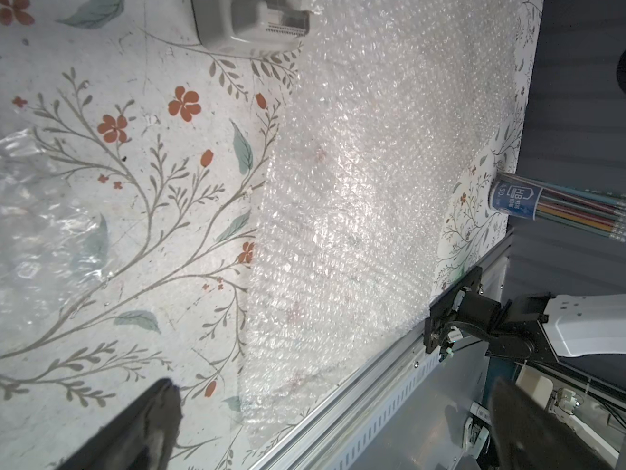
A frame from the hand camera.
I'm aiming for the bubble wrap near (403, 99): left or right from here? Right.
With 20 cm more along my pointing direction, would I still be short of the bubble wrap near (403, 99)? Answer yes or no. Yes.
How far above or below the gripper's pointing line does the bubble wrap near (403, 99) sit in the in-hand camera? Up: 4.0 cm.
